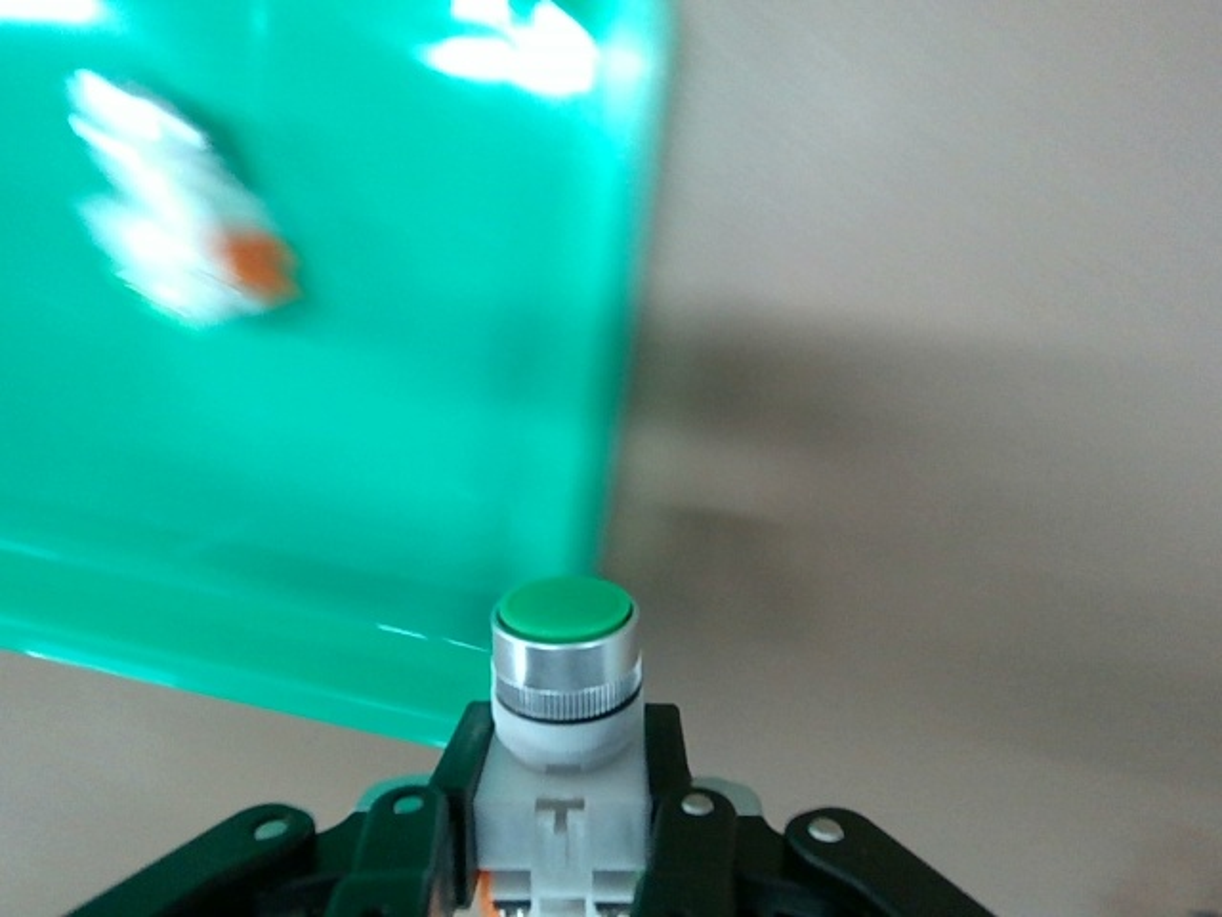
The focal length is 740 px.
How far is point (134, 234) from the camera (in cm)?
24.4
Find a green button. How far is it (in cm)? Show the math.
Pixel: (566, 610)
Edges: (497, 610), (631, 610)
Size in pixels = 631 - 497 = 134 px
Actual size ~ 2.4 cm
Distance = focal length * actual size / size in pixels = 740 * 2.4 / 134 = 13.3 cm
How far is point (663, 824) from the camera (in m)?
0.111
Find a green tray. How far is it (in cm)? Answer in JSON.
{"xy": [281, 507], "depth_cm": 28.0}
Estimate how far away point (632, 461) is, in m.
0.248
